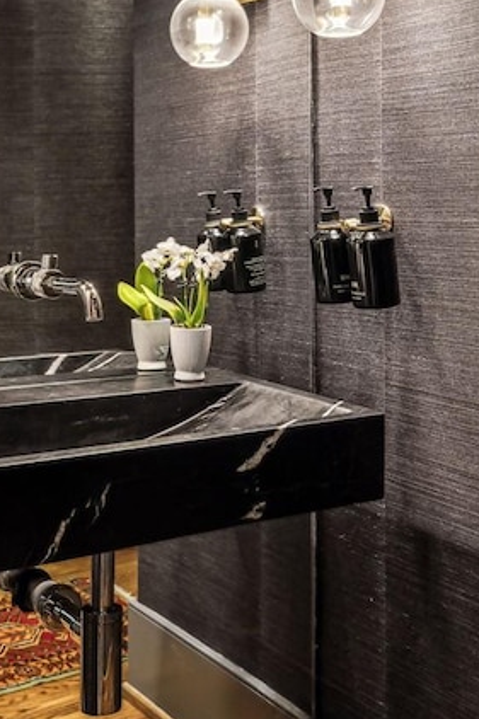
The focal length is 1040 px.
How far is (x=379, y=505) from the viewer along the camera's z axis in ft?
6.20

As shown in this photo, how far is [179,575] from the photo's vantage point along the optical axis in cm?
202

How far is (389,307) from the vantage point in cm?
178

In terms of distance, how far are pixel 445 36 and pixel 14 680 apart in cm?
126

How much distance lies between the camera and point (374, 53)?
178 centimetres

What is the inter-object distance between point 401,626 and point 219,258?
2.36ft

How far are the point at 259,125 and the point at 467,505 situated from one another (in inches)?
31.5

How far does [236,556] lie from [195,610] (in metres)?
0.13

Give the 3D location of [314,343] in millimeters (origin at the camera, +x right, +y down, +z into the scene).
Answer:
(140, -33, 1974)

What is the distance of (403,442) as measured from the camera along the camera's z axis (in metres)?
1.82

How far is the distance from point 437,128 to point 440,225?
6.2 inches

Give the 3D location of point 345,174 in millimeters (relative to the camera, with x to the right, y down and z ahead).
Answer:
(192, -337, 1877)

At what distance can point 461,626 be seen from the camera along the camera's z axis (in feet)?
5.70

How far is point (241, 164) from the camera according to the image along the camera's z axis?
1984 mm

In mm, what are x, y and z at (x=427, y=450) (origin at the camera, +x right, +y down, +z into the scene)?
(311, 147, 1772)

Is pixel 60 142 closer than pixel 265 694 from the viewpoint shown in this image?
Yes

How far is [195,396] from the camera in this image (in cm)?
192

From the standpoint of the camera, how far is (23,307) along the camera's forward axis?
172 centimetres

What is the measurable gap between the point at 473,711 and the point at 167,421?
0.68 meters
